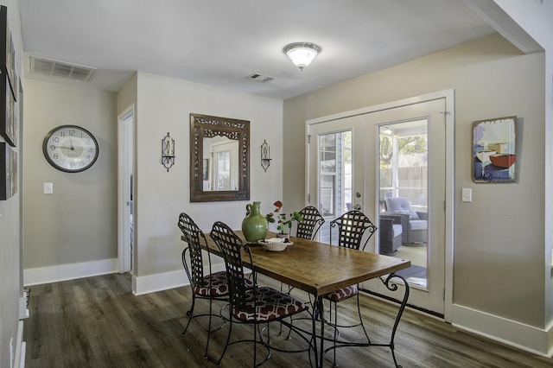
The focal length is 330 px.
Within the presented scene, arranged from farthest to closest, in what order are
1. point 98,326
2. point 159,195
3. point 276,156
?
1. point 276,156
2. point 159,195
3. point 98,326

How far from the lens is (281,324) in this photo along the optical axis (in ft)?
9.12

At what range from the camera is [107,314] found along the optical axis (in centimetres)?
308

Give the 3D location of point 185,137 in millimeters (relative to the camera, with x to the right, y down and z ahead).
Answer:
(-1108, -562, 3984)

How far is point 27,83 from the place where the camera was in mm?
3918

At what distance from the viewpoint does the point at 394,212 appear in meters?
3.44

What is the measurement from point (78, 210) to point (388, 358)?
397 cm

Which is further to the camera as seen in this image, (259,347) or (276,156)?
(276,156)

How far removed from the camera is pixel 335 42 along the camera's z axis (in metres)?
2.86

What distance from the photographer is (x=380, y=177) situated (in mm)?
3539

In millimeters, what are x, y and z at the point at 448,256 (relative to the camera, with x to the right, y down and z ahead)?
(1541, 656, 2945)

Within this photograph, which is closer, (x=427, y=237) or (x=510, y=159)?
(x=510, y=159)

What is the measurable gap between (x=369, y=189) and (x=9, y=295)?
313cm

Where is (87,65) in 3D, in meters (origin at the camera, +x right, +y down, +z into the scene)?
(-1.98, -1.25, 3.45)

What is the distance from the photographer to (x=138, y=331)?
9.01 feet

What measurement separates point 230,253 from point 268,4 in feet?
5.58

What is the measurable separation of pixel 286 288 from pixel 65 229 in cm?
289

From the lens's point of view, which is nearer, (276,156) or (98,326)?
(98,326)

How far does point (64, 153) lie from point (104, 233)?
1145mm

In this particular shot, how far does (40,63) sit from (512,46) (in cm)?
438

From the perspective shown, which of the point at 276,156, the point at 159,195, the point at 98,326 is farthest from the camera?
the point at 276,156

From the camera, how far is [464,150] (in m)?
2.85

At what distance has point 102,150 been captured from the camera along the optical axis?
4395 mm
